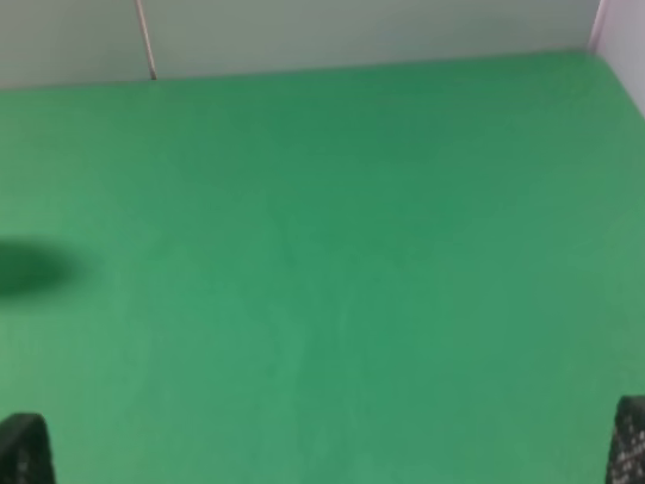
### Tell me if the surface at x=237, y=321 is nearer to the camera than 1.1 m. Reply YES or NO.
YES

### What's the distance from my viewpoint to the surface at x=547, y=433?
0.408 m

### Between the surface at x=453, y=73 and the surface at x=39, y=181, which is nearer the lens?
the surface at x=39, y=181

### What's the camera depth reading for the surface at x=456, y=138?
0.612 m

### whats closer to the camera the surface at x=74, y=265 or the surface at x=435, y=154
the surface at x=74, y=265

